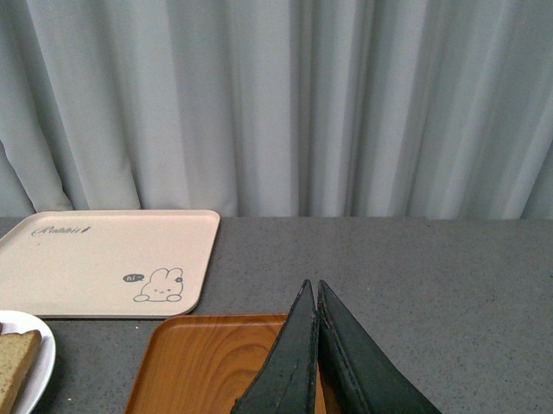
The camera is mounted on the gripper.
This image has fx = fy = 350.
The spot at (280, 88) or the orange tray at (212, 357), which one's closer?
orange tray at (212, 357)

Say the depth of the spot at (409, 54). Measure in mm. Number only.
547

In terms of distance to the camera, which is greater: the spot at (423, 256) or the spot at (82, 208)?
spot at (82, 208)

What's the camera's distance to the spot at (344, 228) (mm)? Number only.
657

